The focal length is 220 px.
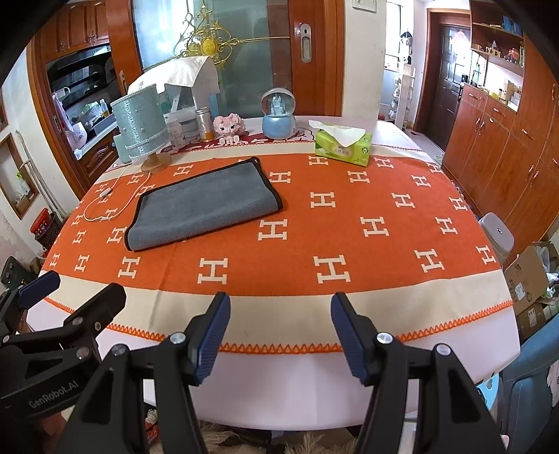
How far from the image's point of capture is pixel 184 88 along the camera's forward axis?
0.51 m

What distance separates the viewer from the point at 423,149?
2.11 m

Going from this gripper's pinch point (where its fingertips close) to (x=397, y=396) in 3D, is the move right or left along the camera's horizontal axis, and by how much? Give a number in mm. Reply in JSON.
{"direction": "right", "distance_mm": 36}

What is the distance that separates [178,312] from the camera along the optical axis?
264 millimetres

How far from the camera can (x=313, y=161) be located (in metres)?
0.48

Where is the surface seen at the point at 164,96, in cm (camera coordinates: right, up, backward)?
(-42.8, 52.8, -56.5)

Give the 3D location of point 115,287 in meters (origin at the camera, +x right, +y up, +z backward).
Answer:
(-0.104, -0.030, -0.104)

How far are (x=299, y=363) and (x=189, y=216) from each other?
305mm

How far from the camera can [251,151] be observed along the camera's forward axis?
0.53 meters

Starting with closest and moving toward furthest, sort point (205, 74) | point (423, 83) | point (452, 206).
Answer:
point (452, 206) < point (205, 74) < point (423, 83)

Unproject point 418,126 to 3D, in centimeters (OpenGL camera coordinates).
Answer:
(211.6, 174.5, -243.5)

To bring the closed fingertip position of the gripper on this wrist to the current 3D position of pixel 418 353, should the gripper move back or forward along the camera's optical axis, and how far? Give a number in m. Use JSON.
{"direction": "back", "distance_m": 0.061}

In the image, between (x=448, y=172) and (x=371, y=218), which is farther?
(x=448, y=172)

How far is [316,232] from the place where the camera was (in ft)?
1.13

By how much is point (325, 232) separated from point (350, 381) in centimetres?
22.7

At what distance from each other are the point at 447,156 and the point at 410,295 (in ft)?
7.43

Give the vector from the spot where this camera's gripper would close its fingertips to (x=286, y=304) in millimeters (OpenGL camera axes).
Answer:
(6, -47, -140)

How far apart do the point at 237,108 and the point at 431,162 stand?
754 mm

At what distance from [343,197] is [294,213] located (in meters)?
0.11

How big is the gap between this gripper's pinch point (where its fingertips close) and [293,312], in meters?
0.14

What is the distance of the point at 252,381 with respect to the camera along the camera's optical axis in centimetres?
20.8

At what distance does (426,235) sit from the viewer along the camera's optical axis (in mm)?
326

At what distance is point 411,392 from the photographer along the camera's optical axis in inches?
6.90

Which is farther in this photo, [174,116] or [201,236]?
[174,116]

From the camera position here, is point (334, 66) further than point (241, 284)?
Yes

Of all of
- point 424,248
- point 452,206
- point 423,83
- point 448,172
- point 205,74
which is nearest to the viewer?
point 424,248

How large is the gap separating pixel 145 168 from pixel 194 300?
1.517 ft
